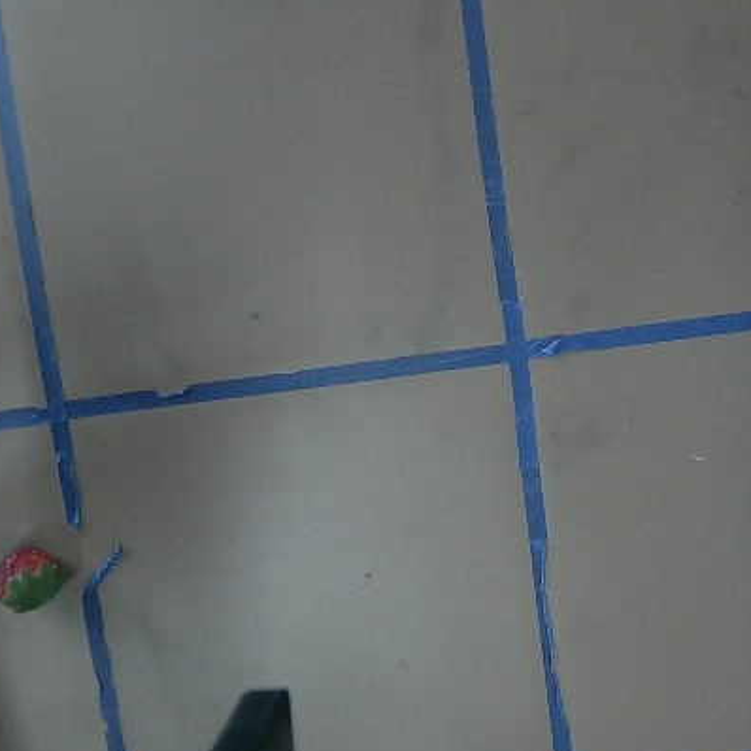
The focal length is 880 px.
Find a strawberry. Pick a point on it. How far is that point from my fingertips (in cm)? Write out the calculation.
Where the fingertips would meet: pixel (554, 705), depth ≈ 16.0 cm
Strawberry: pixel (29, 576), depth ≈ 43.8 cm
Ahead = object depth − fingertip depth = 43.8 − 16.0 = 27.8 cm
Right of the fingertips ≈ -24.2 cm
Down from the fingertips ≈ 3.6 cm
Total distance = √(ahead² + right² + down²) = √(27.8² + (-24.2)² + 3.6²) = 37.0 cm
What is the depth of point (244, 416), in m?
0.457
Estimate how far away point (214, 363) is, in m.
0.454
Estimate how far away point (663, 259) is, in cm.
44.6
